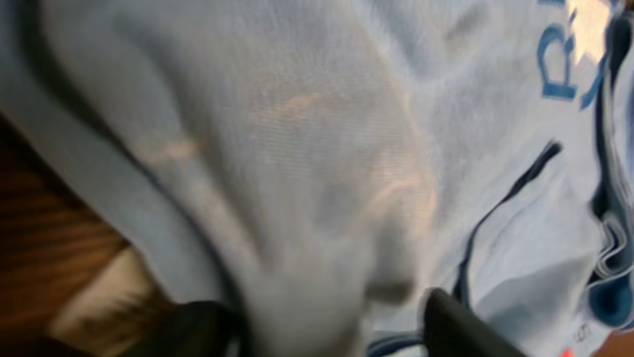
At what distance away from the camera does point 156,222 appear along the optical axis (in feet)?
0.28

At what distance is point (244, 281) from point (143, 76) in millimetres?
53

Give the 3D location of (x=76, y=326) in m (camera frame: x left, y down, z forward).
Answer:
(0.049, 0.030, 0.079)

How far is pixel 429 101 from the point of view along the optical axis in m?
0.13

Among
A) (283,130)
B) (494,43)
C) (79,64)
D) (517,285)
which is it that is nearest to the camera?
(79,64)

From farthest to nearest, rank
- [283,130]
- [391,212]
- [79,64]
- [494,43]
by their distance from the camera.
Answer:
[494,43], [391,212], [283,130], [79,64]

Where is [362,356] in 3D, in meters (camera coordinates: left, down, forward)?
(-0.015, 0.057, 0.123)

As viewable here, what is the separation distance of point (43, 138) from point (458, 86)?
0.399ft

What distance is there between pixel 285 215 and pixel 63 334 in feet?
0.17

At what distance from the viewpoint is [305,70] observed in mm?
96

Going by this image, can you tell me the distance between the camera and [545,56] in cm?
15.8

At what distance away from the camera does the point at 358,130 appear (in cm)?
10.8

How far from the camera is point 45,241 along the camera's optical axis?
0.07 metres

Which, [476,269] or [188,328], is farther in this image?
[476,269]

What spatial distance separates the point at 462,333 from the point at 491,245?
9.9cm

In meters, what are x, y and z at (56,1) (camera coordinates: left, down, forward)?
(0.047, -0.032, 0.068)

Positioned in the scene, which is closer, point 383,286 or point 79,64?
point 79,64

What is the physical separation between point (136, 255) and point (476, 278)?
13.0cm

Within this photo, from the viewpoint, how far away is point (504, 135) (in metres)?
0.15

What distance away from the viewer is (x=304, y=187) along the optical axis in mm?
102

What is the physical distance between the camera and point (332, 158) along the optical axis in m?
0.10

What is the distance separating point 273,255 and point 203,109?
41 mm
